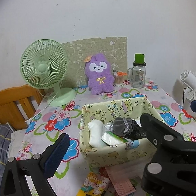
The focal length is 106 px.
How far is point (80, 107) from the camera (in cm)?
45.6
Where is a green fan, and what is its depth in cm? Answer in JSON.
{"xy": [44, 65], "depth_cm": 31.6}
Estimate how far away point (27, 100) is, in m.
0.551
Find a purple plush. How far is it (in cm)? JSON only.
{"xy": [99, 77], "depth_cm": 50.7}
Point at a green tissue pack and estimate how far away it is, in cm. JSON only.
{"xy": [113, 138], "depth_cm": 22.9}
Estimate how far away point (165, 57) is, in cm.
63.8
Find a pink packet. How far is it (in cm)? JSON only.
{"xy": [122, 183], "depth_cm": 19.0}
